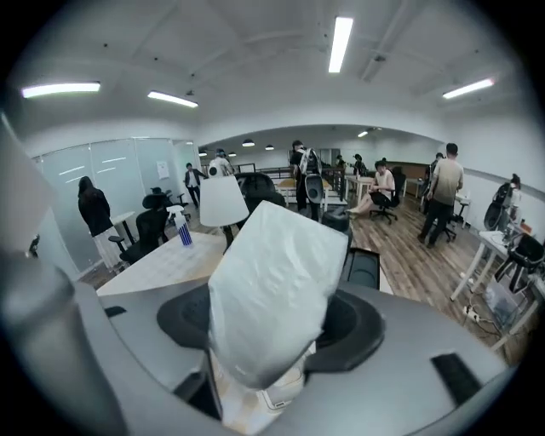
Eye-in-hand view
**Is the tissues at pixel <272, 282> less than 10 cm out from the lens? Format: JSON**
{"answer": true}

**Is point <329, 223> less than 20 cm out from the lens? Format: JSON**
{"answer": false}

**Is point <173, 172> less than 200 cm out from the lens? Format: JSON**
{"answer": false}

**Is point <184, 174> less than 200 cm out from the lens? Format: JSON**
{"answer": false}

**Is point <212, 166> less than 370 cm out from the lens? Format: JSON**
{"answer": true}

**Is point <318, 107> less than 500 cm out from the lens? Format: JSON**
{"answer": true}

